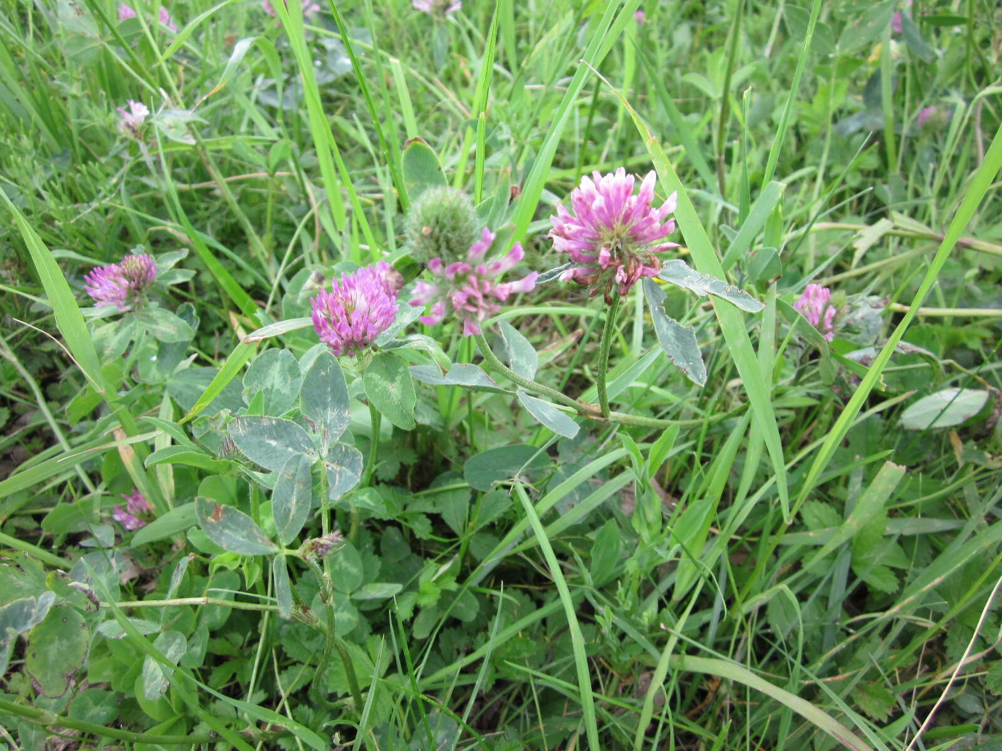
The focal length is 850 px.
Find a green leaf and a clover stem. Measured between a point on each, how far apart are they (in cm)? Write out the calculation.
Green leaf: pixel (674, 337), depth ≈ 19.9 cm
Clover stem: pixel (605, 353), depth ≈ 20.6 cm
Offset in the image plane ≈ 1.6 cm
Depth offset = 20.6 − 19.9 = 0.7 cm
Straight-line distance = √(offset in the image plane² + depth offset²) = √(1.6² + 0.7²) = 1.7 cm
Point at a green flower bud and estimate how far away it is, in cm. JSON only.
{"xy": [442, 225], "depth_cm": 16.8}
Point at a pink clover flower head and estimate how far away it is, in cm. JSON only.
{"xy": [612, 231], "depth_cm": 18.7}
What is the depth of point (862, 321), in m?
0.27
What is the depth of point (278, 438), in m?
0.20
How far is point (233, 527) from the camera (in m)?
0.19
